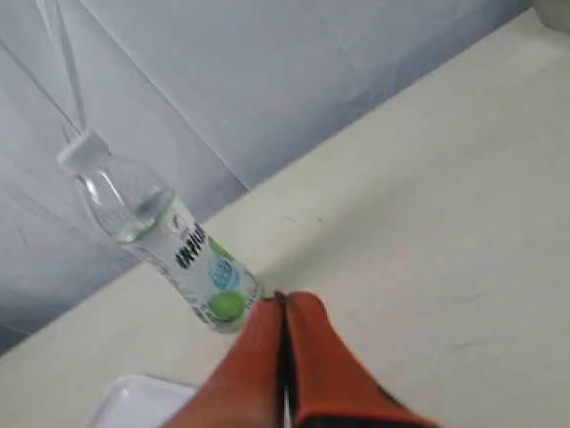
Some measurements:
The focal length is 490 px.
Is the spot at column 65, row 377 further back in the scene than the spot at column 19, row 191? nope
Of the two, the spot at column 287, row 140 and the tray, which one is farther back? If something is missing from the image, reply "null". the spot at column 287, row 140
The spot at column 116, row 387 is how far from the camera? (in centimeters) 53.4 cm
